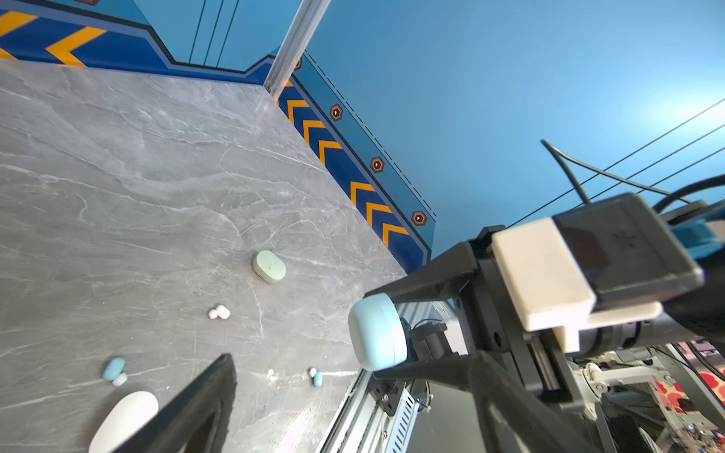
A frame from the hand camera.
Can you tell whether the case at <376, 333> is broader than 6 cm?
No.
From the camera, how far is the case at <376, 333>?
Around 14.6 cm.
